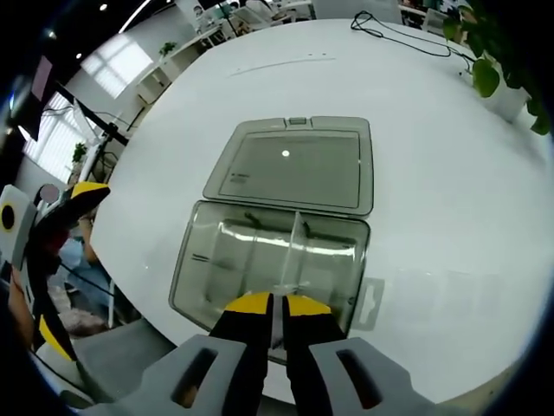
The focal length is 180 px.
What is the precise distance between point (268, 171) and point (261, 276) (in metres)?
0.105

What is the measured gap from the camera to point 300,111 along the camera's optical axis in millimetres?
236

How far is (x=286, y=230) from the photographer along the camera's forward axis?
177 mm

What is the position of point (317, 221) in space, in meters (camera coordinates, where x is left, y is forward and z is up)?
(-0.031, 0.142, -0.007)

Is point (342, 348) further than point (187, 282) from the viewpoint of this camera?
No

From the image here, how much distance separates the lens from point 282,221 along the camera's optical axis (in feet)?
0.538

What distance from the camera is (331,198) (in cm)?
14.9

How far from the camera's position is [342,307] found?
136mm

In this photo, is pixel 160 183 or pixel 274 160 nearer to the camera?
pixel 274 160

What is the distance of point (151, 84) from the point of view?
273.1 cm

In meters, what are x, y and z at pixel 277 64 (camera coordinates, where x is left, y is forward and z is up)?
(0.000, 0.326, 0.344)

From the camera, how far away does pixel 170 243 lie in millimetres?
228

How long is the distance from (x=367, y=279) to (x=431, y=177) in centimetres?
13.3

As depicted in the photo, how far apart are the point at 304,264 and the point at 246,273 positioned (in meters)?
0.060

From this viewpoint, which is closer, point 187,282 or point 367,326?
point 367,326

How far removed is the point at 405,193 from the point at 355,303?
4.87 inches

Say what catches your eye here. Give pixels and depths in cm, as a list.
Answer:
- flat lid (294, 165): 17.7 cm

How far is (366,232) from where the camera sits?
4.48 inches
